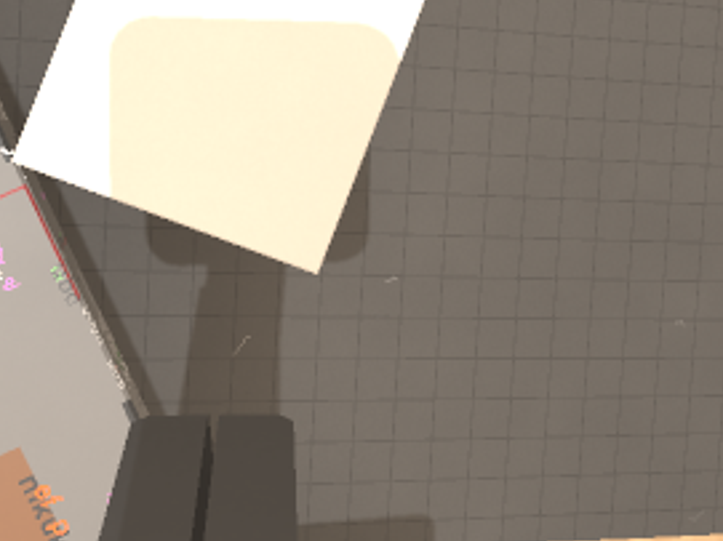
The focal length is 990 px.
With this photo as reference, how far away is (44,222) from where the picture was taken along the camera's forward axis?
0.166 metres

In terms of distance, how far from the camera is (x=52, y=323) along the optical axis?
0.553 feet

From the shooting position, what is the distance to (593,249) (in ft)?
0.731

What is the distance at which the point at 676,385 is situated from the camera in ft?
0.768

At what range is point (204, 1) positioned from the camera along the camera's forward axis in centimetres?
14.3
